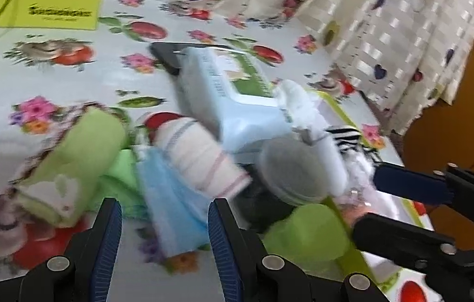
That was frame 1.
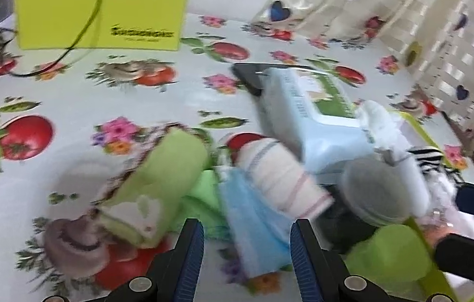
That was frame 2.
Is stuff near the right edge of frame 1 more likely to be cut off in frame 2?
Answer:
yes
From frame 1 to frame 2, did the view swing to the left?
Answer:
yes
